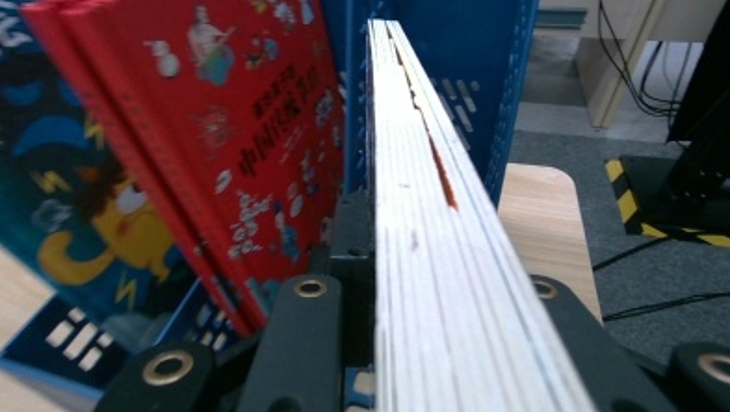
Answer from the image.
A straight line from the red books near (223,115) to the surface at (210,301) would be 131 mm long.
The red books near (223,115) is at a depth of 188 mm.
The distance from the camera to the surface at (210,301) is 261 mm.
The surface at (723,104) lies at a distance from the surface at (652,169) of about 288 mm.
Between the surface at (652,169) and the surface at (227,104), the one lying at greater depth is the surface at (652,169).
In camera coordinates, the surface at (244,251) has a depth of 210 mm.
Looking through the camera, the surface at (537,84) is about 1710 mm away.
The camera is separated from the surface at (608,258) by 1067 mm.
